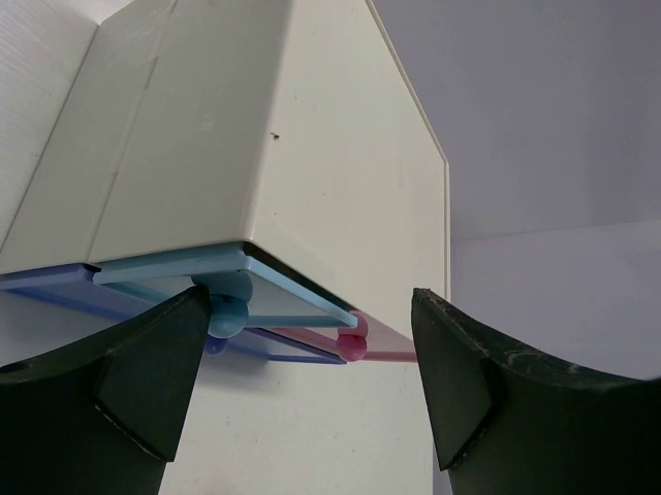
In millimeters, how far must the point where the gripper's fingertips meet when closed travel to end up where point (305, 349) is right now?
151

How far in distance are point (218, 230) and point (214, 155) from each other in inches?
1.22

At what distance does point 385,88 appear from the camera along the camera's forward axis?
0.233 m

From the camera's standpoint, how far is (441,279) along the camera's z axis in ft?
0.988

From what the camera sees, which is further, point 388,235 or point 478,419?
point 388,235

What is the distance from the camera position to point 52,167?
20.4 cm

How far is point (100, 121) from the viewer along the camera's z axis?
193 millimetres

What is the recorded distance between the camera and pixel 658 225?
0.761 meters

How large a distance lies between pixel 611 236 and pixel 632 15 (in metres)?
0.501

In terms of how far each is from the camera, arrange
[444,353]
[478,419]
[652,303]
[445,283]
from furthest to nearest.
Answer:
1. [652,303]
2. [445,283]
3. [444,353]
4. [478,419]

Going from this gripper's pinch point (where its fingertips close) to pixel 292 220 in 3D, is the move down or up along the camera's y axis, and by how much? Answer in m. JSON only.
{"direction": "up", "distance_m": 0.027}

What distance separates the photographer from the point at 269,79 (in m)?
0.136

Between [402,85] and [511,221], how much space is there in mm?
670

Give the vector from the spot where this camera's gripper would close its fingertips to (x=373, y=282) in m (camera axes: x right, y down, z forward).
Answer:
(0.029, -0.002, 0.041)

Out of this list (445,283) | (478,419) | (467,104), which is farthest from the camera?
(467,104)

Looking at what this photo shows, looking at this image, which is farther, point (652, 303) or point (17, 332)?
point (652, 303)

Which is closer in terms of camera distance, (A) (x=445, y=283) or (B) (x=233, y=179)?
(B) (x=233, y=179)

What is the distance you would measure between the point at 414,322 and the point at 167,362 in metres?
0.081

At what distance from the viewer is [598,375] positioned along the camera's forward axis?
0.226 ft

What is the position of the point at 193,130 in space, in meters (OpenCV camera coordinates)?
(-0.047, -0.044, 0.147)

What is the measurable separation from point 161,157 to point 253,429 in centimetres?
26.4

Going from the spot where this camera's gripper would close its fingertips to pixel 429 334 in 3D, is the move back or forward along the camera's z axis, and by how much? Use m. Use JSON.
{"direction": "back", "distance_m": 0.028}

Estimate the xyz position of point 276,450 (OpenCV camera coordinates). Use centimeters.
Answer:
(-4.2, 17.9, 36.3)

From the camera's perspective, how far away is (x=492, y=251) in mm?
898

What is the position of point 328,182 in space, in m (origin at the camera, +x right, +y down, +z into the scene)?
(0.002, -0.028, 0.161)

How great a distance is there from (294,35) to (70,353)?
12.6 cm

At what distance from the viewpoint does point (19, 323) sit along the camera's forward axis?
0.658 feet
